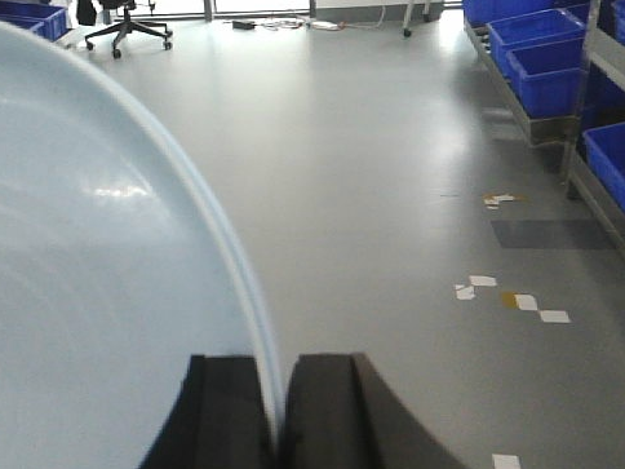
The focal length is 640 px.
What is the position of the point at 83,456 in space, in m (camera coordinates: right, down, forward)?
(-0.053, 0.052, 0.147)

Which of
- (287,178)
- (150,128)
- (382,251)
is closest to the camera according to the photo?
(150,128)

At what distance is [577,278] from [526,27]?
1616 mm

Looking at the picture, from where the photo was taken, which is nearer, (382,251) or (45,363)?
(45,363)

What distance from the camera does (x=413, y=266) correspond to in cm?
195.5

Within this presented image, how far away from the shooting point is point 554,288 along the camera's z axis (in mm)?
1847

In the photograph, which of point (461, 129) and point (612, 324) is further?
point (461, 129)

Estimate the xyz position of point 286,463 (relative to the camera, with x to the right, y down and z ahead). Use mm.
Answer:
(-4, 32, 89)

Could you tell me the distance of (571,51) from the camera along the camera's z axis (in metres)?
2.564

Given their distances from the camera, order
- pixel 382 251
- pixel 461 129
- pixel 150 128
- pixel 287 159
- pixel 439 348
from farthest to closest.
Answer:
pixel 461 129 → pixel 287 159 → pixel 382 251 → pixel 439 348 → pixel 150 128

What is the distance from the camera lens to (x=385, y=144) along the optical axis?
280.6 centimetres

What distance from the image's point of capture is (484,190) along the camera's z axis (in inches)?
93.76

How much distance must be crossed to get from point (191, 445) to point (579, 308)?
1.834 metres

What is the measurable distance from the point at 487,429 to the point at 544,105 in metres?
1.381

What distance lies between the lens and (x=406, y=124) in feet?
9.813

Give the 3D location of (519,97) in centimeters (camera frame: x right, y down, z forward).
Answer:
(81.1, -54.0, 256.6)

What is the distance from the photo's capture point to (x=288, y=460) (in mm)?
89

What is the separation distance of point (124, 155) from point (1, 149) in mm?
34

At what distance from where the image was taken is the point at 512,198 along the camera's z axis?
7.592 feet

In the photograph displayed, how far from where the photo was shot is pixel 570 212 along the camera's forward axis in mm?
2217

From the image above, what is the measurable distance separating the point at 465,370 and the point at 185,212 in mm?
1520

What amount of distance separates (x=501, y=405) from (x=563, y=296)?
0.485 m

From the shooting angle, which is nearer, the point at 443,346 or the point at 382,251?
the point at 443,346
